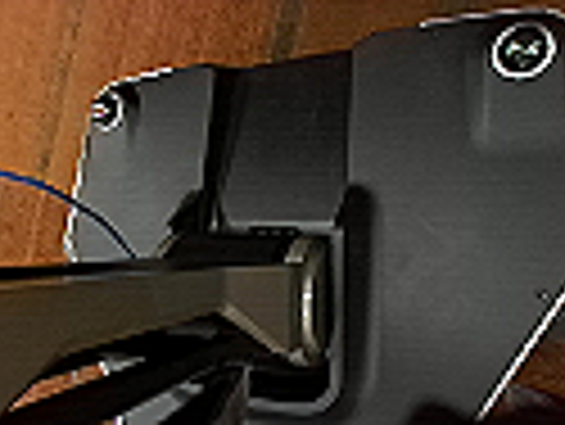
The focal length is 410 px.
Input: what depth is pixel (522,287) at
Measure in mm. No need to be exact. Use a full sentence.
Output: Pixel (522,287) has a depth from the camera of 361 mm.
Input: Check whether pixel (133,128) lies at a greater depth than pixel (273,350).
Output: yes
Input: Looking at this photo, what's the depth of pixel (160,33) in mm? No need to be exact. Use a full sentence.
Output: The distance between the camera and pixel (160,33) comes out to 942 mm.
Input: Between pixel (463,377) and pixel (522,287), what's the distance in mm? No need to be exact. Use a full sentence.
Output: Pixel (463,377) and pixel (522,287) are 101 mm apart.
Input: Tell me how far into the scene pixel (386,323) sits, measured from the camera. Measure in mm. No need to be exact. Use a full sentence.
Output: Pixel (386,323) has a depth from the camera of 398 mm.
Input: In this picture, how far from the camera is pixel (463,377) in mm? No need to be exact. Use a full sentence.
Output: The z-distance from the camera to pixel (463,377) is 369 mm.
Input: How far is pixel (61,115) from where the picture was taken in mm? No need to be exact. Use a full sentence.
Output: From the viewpoint of this photo, pixel (61,115) is 1088 mm away.
